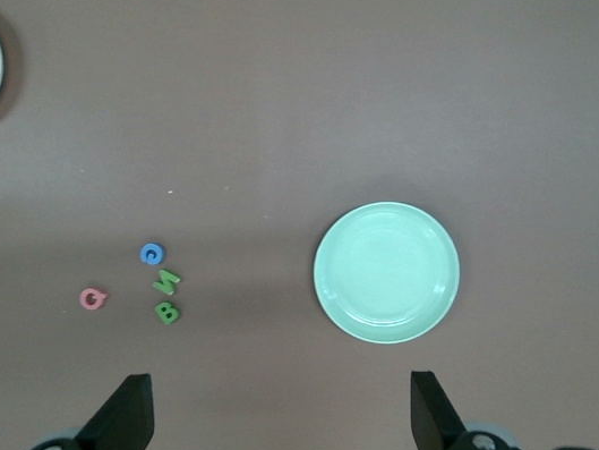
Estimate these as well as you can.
the point at [176, 402] camera distance = 26 inches
camera range to the green plate at [386, 271] = 24 inches
camera depth of the point at [463, 347] = 25 inches
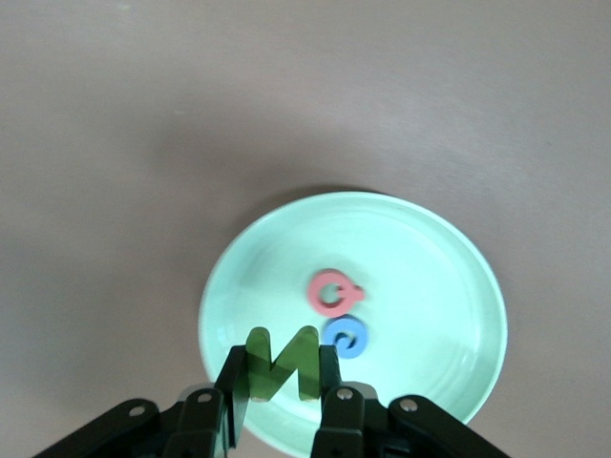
the red letter at [333, 291] camera distance = 10 inches
camera range to the point at [523, 314] = 10 inches
camera depth of the blue letter at [345, 338] = 10 inches
